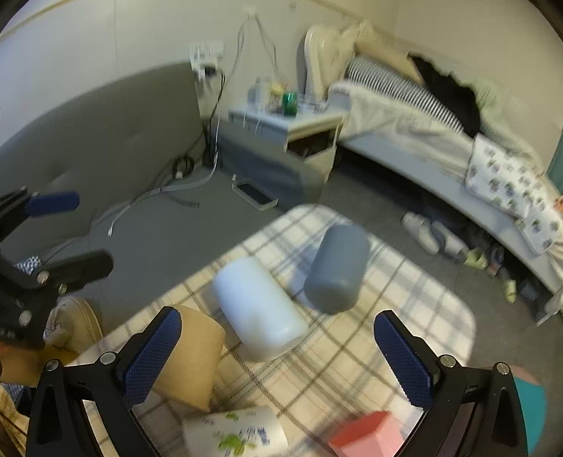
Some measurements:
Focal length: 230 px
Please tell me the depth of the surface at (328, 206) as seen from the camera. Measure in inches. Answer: approx. 50.1 inches
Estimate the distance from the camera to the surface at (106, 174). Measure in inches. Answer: approx. 24.1 inches
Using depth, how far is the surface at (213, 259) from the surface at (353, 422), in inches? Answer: approx. 19.5 inches
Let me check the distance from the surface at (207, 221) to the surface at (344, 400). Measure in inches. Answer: approx. 23.4 inches
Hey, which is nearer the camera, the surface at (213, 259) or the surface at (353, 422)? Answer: the surface at (353, 422)
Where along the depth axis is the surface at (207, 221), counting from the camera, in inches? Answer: approx. 26.5 inches
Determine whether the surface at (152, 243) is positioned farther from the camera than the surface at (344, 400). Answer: yes
